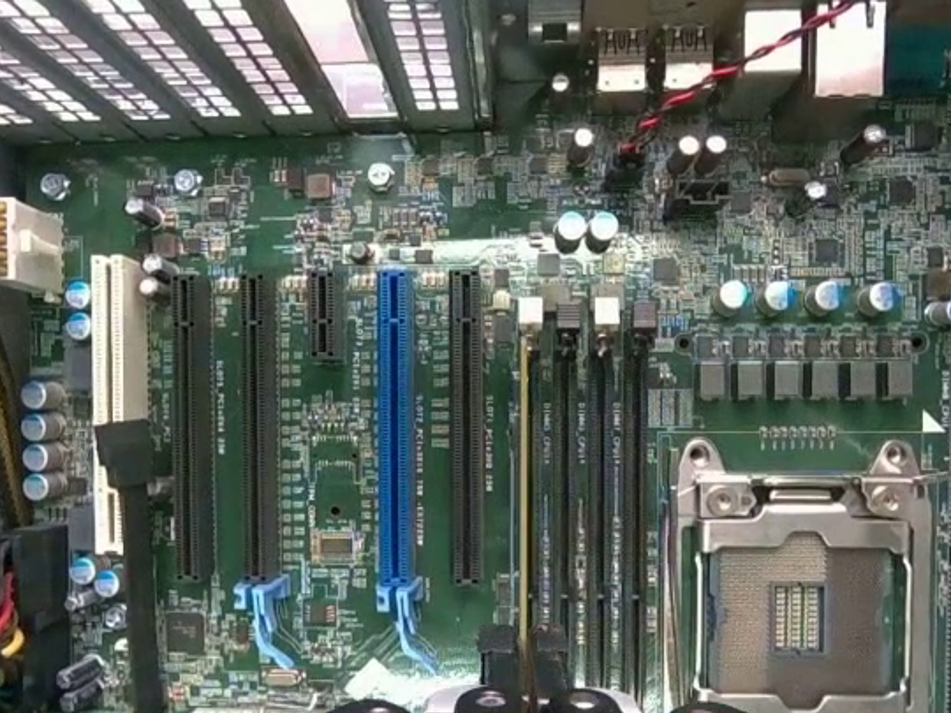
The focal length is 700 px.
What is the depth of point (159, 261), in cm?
19.7
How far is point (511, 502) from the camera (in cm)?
20.2
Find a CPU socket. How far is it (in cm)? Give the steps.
Location: (798, 599)
Endpoints: (670, 603), (933, 601)
Apparent size = sqrt((933 - 670)^2 + (603 - 601)^2) = 263 px
Actual size: about 7.4 cm
Depth = focal length * actual size / apparent size = 700 * 7.4 / 263 = 19.7 cm
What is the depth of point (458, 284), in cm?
19.4
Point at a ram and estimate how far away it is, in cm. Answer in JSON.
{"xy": [525, 511], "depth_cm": 19.7}
